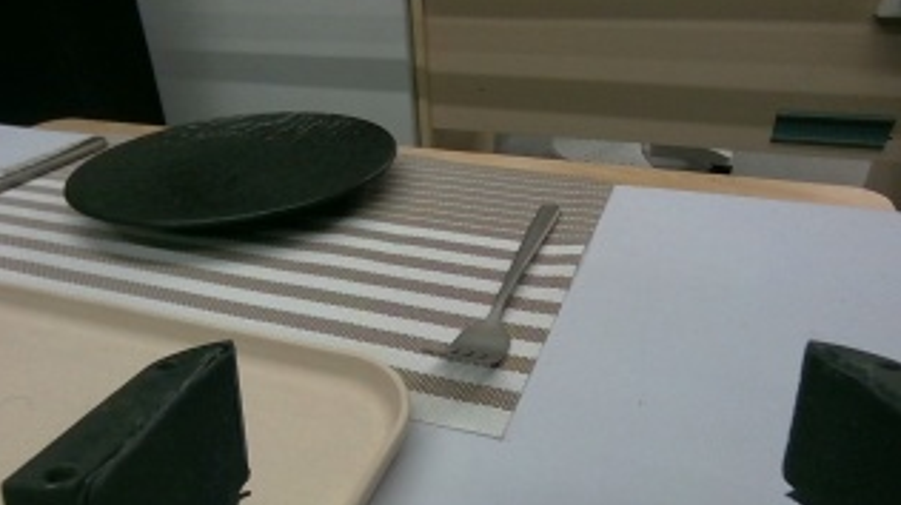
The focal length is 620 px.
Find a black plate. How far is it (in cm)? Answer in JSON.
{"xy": [238, 169], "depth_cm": 42.5}
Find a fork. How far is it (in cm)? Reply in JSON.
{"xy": [477, 346], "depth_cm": 26.3}
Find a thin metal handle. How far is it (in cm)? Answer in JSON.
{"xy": [548, 212], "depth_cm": 36.8}
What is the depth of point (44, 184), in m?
0.446
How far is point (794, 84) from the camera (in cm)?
122.9
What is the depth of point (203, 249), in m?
0.346
